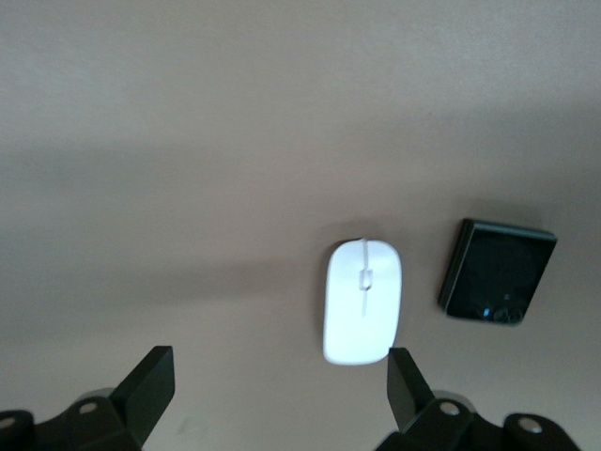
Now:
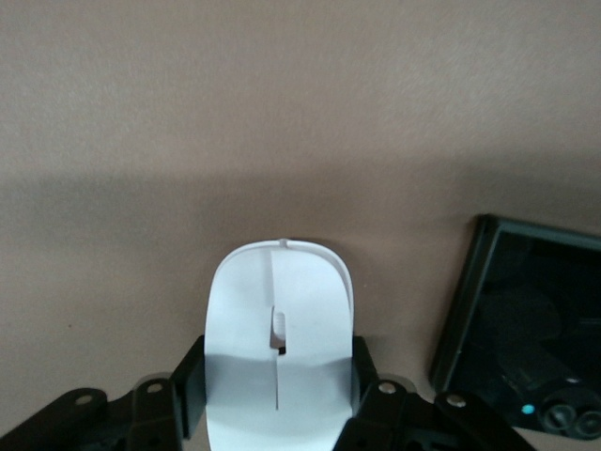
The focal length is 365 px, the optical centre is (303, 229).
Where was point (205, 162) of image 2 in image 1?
[329, 199]
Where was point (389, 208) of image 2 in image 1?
[421, 217]
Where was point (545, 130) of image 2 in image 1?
[496, 177]
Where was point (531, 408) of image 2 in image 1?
[488, 310]
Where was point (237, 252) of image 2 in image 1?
[348, 244]
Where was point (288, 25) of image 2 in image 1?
[374, 131]
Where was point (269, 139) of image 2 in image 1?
[363, 187]
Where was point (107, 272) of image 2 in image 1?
[274, 257]
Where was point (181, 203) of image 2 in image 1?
[316, 220]
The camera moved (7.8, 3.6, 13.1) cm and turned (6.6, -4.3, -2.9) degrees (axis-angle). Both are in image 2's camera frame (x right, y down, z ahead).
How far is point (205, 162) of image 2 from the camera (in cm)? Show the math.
Same point in image 1: (329, 199)
Lens distortion: small
Without the rotation = (329, 199) rotated by (-6.6, 4.3, 2.9) degrees = (357, 243)
Disparity in x = 357 - 205 = 152 px
Pixels from centre = 357 - 303 = 54 px
Depth = (focal length * move right - pixels from centre * move ahead) / disparity = (365 * 7.8 - 54 * 13.1) / 152 = (2847 - 707.4) / 152 = 2139.6 / 152 = 14.1 cm
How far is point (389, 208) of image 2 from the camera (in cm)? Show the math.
Same point in image 1: (421, 217)
Lens distortion: small
Without the rotation = (421, 217) rotated by (-6.6, 4.3, 2.9) degrees = (452, 266)
Disparity in x = 452 - 389 = 63 px
Pixels from centre = 452 - 303 = 149 px
Depth = (focal length * move right - pixels from centre * move ahead) / disparity = (365 * 7.8 - 149 * 13.1) / 63 = (2847 - 1951.9) / 63 = 895.1 / 63 = 14.2 cm
